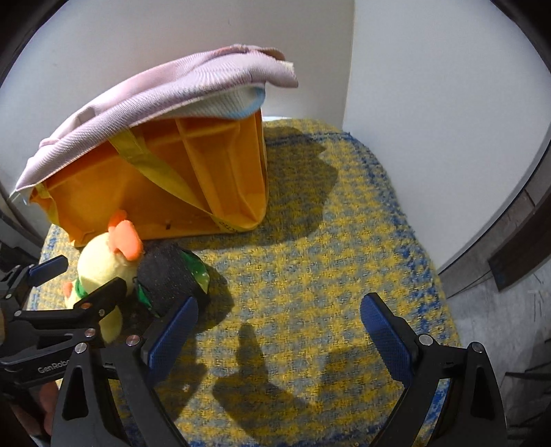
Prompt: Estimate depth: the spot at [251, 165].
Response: about 17.0 cm

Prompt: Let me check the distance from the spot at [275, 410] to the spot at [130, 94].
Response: about 37.4 cm

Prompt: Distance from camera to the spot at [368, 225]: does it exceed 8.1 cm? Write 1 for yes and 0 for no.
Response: 1

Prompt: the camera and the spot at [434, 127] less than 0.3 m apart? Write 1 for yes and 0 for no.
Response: 1

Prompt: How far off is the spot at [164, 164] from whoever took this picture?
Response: about 12.4 cm

